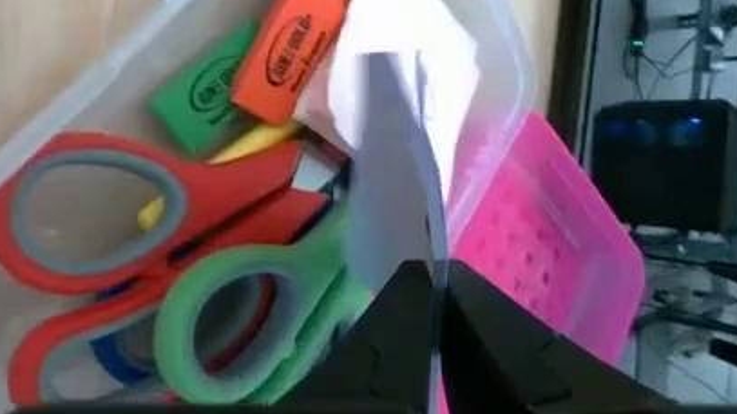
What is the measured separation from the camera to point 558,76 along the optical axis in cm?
34.0

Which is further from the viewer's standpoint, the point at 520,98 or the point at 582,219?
the point at 582,219

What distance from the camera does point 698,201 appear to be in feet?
6.730

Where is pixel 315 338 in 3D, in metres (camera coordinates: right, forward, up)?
(-0.015, 0.166, -0.037)

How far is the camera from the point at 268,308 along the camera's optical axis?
0.164 m

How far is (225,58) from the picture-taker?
178mm

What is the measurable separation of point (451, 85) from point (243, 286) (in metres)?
0.116

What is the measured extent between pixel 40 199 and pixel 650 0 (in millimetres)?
2967

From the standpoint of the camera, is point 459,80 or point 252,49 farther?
point 459,80

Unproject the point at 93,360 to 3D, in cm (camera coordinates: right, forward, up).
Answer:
(-6.9, 14.9, -3.9)

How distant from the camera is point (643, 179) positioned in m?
2.190

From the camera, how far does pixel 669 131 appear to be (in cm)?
213.0

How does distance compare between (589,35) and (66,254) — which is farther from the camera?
(589,35)

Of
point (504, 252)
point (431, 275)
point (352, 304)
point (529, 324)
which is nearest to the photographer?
point (529, 324)

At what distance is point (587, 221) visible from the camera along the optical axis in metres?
0.309

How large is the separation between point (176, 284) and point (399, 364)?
0.092 m

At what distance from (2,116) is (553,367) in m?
0.143

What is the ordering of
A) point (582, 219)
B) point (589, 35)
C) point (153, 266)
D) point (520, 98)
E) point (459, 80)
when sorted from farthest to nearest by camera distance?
point (589, 35) → point (582, 219) → point (520, 98) → point (459, 80) → point (153, 266)

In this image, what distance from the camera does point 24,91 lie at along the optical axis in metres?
0.148

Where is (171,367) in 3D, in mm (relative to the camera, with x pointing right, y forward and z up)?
(-48, 143, -39)

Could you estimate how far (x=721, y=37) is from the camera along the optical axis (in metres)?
2.485

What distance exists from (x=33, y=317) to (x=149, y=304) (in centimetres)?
3.6

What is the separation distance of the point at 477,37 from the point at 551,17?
0.106 meters
